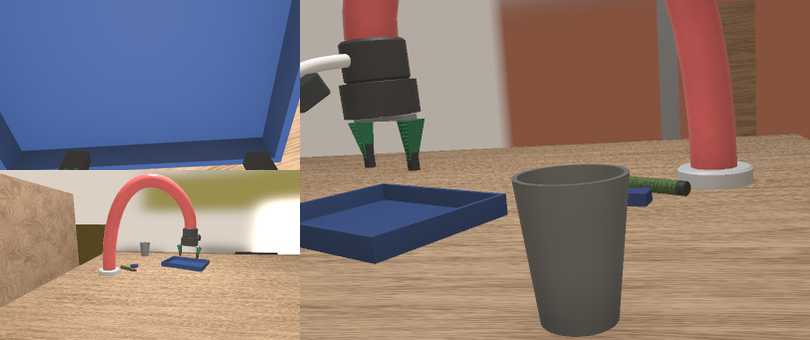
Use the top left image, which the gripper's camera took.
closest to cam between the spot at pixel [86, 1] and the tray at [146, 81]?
the spot at pixel [86, 1]
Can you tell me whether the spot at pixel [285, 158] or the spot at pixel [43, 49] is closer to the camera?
the spot at pixel [43, 49]
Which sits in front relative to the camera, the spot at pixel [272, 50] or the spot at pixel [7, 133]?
the spot at pixel [272, 50]
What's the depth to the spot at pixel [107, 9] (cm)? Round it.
about 12 centimetres
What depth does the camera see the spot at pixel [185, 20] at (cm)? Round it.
about 13 centimetres
